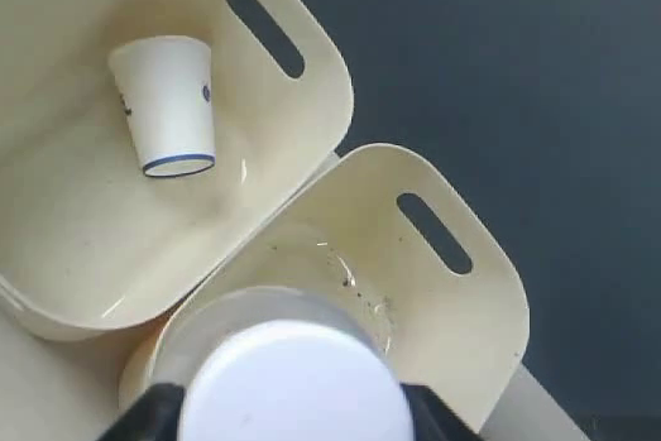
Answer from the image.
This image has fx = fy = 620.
In the real world, the longest dimension of the cup near column 164, row 105 is about 0.097 metres.
The distance from the camera to the cup near column 164, row 105 is 0.433 metres.
Measured across, the cup near column 164, row 105 comes to 0.062 metres.
